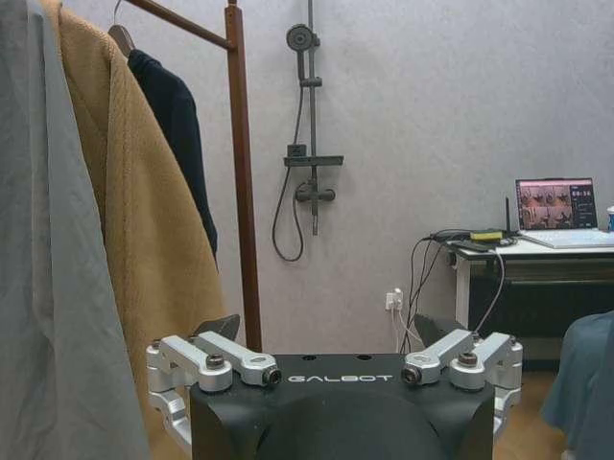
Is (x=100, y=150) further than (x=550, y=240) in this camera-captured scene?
No

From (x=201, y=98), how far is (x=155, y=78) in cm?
129.5

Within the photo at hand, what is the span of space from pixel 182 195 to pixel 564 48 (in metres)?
1.992

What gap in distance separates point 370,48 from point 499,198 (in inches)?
37.59

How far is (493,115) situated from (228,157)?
129.5cm

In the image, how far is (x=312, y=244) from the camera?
1924 millimetres

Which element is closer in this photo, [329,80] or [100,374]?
[100,374]

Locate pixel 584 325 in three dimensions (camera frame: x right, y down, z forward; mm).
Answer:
(924, 306, 1253)

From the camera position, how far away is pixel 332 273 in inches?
76.42

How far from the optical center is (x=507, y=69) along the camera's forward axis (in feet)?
5.741

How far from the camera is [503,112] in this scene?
1779mm

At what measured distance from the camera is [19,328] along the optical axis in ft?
1.394

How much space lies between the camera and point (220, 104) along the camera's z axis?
1.842 m

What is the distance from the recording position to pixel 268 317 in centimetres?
199.5

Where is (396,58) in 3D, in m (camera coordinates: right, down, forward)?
(0.412, -0.830, 1.769)

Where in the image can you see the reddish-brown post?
(245, 183)

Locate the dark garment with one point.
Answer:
[177,144]

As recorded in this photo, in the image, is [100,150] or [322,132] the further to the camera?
[322,132]

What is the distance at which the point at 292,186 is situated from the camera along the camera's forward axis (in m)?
1.876
